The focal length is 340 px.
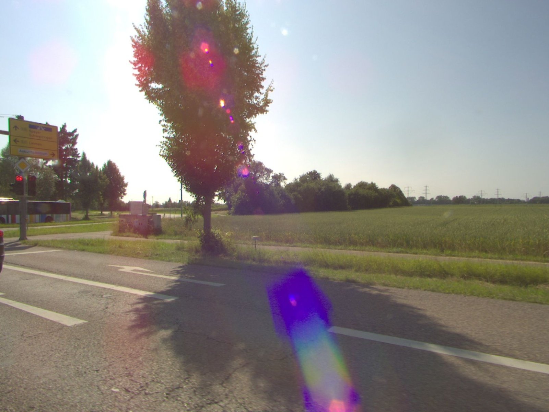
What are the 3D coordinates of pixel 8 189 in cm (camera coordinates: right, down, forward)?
(-3875, -237, 4784)

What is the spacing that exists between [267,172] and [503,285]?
4879 cm

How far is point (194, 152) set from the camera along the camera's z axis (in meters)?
12.1

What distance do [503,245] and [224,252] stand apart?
10.5 meters

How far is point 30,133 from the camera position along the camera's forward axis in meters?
19.0

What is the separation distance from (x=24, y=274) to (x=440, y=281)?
1022 cm

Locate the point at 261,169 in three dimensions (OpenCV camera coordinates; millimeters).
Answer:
(-2250, -6084, 58112)

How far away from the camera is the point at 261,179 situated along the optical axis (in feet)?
173

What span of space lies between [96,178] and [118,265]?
2419 inches

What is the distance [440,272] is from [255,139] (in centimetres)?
769

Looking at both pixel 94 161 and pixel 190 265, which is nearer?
pixel 190 265

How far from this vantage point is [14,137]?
18373 mm

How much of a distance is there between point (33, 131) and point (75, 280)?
16.1 meters

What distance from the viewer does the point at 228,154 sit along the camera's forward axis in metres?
12.6

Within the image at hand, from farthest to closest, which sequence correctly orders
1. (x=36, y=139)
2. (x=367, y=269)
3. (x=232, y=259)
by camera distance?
1. (x=36, y=139)
2. (x=232, y=259)
3. (x=367, y=269)

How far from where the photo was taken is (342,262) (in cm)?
1034

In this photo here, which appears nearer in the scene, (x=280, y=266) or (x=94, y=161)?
(x=280, y=266)

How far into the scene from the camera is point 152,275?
8287 millimetres

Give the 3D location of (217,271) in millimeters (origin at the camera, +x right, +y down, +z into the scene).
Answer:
(-1526, 1675, 8952)

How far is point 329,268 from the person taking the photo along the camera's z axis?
10165 millimetres

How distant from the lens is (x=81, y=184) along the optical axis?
6048cm

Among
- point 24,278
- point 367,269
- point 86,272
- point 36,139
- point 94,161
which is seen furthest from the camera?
point 94,161

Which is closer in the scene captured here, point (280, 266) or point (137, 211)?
point (280, 266)
